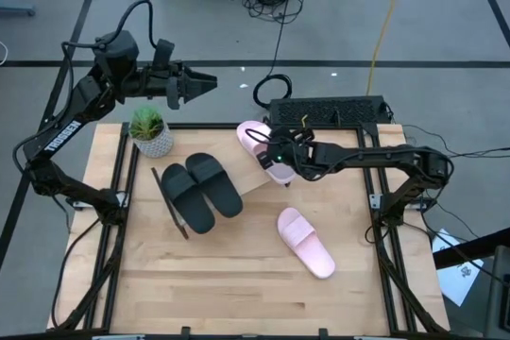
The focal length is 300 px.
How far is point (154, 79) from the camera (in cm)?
60.5
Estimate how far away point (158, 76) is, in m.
0.606
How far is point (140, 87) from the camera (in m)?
0.607
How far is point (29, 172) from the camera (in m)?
0.679
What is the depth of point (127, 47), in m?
0.536
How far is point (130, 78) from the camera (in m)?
0.600
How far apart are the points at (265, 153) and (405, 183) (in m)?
0.386
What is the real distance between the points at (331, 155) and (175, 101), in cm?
39.2
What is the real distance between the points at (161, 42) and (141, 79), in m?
0.083
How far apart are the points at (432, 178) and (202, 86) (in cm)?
54.3
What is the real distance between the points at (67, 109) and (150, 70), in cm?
18.4
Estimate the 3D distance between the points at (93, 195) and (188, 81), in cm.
46.3
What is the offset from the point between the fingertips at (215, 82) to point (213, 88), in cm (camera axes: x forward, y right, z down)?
-1.9, -0.2, 1.7
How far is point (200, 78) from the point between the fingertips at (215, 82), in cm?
3.9
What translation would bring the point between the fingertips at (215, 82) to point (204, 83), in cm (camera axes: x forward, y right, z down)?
-3.2, -2.0, 1.1
